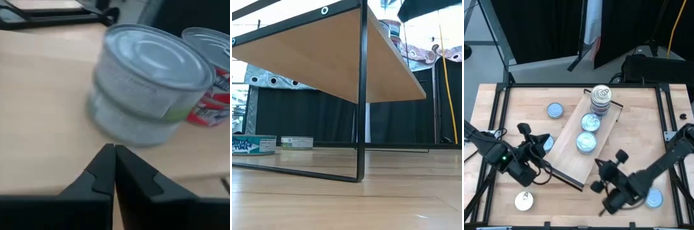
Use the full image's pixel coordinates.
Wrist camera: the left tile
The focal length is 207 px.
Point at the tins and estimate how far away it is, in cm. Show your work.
Location: (152, 83)
Opposite edges: (99, 55), (205, 91)
Span in pixels = √((205 - 99)² + (91 - 55)²) = 112 px
Physical span ≈ 7.5 cm
Depth = focal length · physical span / span in pixels = 207 · 7.5 / 112 = 13.9 cm
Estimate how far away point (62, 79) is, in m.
0.20
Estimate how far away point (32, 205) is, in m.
0.03
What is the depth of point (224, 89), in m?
0.17
